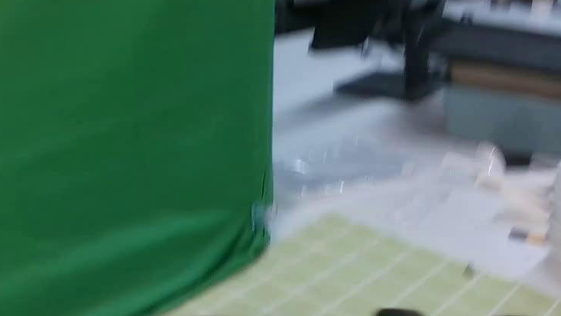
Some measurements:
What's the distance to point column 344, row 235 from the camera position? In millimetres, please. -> 820mm
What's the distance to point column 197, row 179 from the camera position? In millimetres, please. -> 659mm
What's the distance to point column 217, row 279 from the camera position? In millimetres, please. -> 701mm
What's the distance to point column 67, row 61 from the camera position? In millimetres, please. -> 507mm
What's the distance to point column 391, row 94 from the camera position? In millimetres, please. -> 1309mm
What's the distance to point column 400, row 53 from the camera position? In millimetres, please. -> 1547mm
